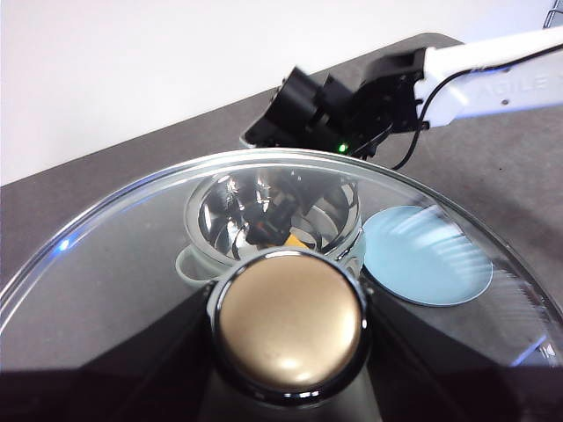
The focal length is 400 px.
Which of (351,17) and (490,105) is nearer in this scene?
(490,105)

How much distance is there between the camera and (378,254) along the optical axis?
2.038 ft

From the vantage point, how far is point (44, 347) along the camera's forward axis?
565 mm

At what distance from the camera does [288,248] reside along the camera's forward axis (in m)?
0.116

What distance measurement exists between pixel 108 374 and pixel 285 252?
0.057 metres

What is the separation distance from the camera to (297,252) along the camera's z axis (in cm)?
11.5

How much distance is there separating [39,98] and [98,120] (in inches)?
4.39

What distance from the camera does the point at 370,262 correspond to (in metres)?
0.612

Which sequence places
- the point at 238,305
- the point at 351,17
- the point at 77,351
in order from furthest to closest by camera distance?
the point at 351,17
the point at 77,351
the point at 238,305

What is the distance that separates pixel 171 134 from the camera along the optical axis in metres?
0.892

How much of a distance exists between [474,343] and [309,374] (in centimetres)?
50.4

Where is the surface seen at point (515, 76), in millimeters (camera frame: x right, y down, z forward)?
(203, -122, 360)

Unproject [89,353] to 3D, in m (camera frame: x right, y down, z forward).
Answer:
(-0.283, 0.203, 0.571)

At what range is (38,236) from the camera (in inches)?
27.37

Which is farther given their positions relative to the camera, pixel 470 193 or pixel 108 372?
pixel 470 193

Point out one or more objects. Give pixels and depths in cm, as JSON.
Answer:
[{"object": "lid", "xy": [290, 316], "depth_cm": 10.0}]

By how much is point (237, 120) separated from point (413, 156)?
39.2 centimetres

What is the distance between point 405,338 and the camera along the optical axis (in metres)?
0.091
